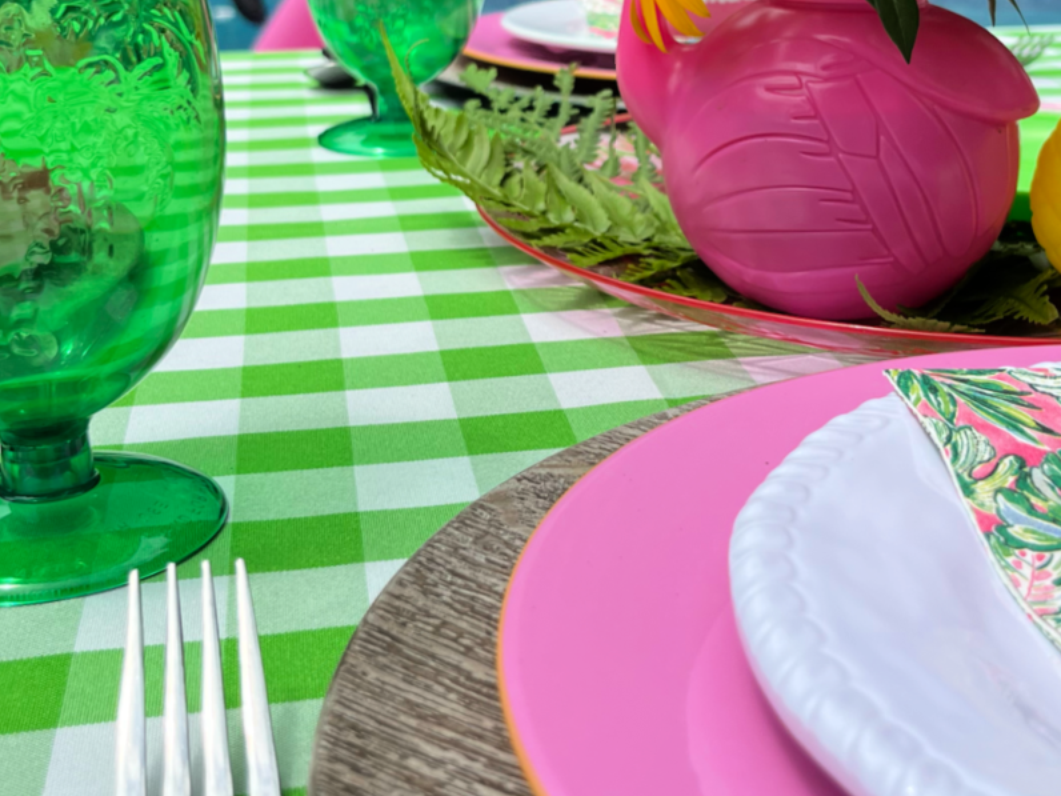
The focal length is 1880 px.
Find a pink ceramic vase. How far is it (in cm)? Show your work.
Location: (832, 144)
Opposite edges: (624, 98), (1016, 183)
Size in the image = sqrt((1016 - 624)**2 + (183 - 98)**2) = 401 px
Real size ~ 10.8 cm
Depth = focal length * real size / size in the image = 1880 * 10.8 / 401 = 50.6 cm
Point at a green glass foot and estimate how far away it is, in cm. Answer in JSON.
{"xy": [44, 532], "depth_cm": 40.2}
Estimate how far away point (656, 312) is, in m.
0.538
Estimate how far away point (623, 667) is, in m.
0.312
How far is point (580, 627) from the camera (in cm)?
31.8
